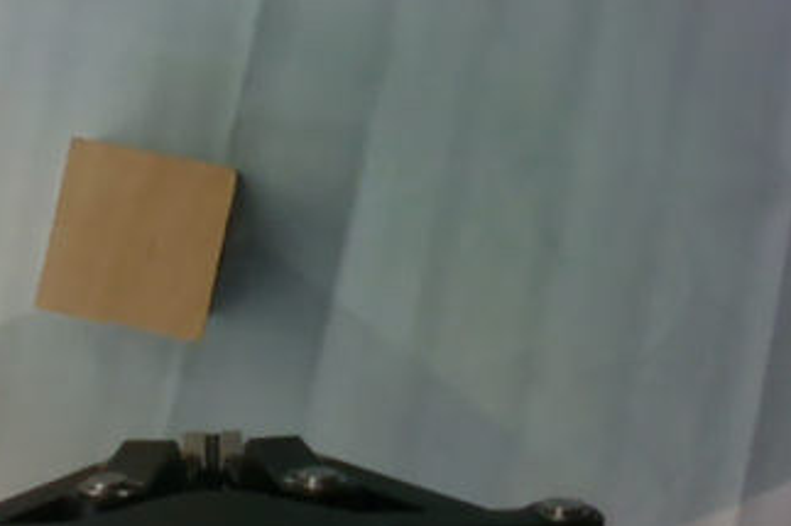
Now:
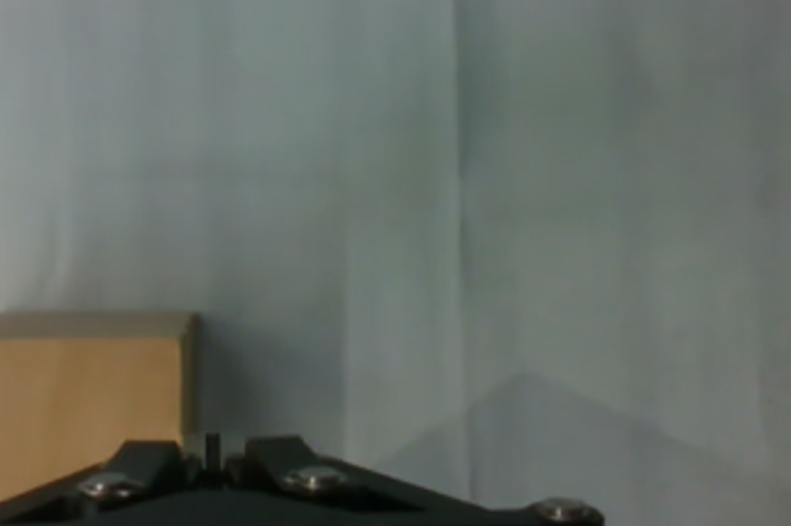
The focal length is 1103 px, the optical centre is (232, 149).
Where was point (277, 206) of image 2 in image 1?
[103, 79]
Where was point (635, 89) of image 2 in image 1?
[384, 58]
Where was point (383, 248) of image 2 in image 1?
[172, 128]
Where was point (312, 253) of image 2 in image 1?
[120, 119]
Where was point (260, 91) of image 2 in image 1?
out of view
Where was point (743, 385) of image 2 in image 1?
[406, 288]
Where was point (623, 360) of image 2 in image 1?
[325, 250]
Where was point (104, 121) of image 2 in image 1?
out of view
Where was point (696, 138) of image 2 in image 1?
[419, 104]
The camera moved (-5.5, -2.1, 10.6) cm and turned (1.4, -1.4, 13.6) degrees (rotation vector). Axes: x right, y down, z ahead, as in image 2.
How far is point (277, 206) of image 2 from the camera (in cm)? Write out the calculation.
Same point in image 1: (103, 79)
Lens distortion: small
With the camera's turn undone = (103, 79) rotated by (-1.4, 1.4, -13.6) degrees = (120, 135)
Parallax in x = 120 - 277 = -157 px
Pixels from centre = 120 - 232 = -112 px
Depth = (focal length * move right - pixels from centre * move ahead) / parallax = (1103 * (-5.5) - (-112) * 10.6) / (-157) = (-6066.5 - (-1187.2)) / (-157) = -4879.3 / (-157) = 31.1 cm
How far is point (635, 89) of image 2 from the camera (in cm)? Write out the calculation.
Same point in image 1: (384, 58)
Lens distortion: small
With the camera's turn undone = (384, 58) rotated by (-1.4, 1.4, -13.6) degrees = (388, 48)
Parallax in x = 388 - 635 = -247 px
Pixels from centre = 388 - 232 = 156 px
Depth = (focal length * move right - pixels from centre * move ahead) / parallax = (1103 * (-5.5) - 156 * 10.6) / (-247) = (-6066.5 - 1653.6) / (-247) = -7720.1 / (-247) = 31.3 cm
